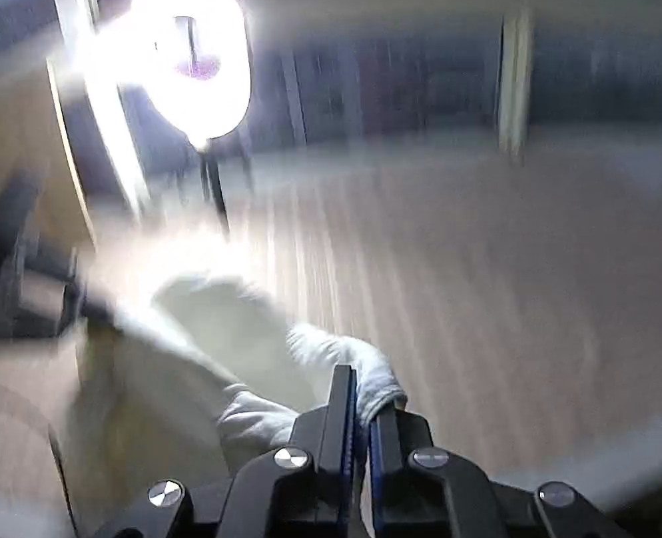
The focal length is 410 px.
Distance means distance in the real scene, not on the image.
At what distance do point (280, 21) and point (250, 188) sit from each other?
1.162 feet

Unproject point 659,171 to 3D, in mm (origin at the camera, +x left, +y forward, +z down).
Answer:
(-780, 728, -238)

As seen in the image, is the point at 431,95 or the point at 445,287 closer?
the point at 445,287

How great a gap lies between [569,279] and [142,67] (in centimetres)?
83.1

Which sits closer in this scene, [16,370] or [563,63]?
[16,370]

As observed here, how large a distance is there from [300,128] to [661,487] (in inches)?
34.99

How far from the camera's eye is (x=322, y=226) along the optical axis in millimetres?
714

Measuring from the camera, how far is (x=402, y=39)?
2.388 feet

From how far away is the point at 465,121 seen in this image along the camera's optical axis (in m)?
0.862

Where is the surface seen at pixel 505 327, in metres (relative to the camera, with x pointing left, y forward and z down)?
(-0.226, 0.496, 0.077)

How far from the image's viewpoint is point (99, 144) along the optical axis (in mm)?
792

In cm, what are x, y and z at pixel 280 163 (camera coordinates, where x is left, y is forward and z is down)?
(11.5, 89.8, -23.8)

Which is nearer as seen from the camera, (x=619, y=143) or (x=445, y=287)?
(x=445, y=287)

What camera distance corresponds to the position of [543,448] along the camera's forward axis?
0.366m

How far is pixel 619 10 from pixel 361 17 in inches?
23.69

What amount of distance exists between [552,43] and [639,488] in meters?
0.880

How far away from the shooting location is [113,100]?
0.697 meters

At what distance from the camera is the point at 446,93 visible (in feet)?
2.669

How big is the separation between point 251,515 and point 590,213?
0.777 meters

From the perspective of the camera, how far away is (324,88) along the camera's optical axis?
2.596ft

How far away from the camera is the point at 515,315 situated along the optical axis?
1.665 ft
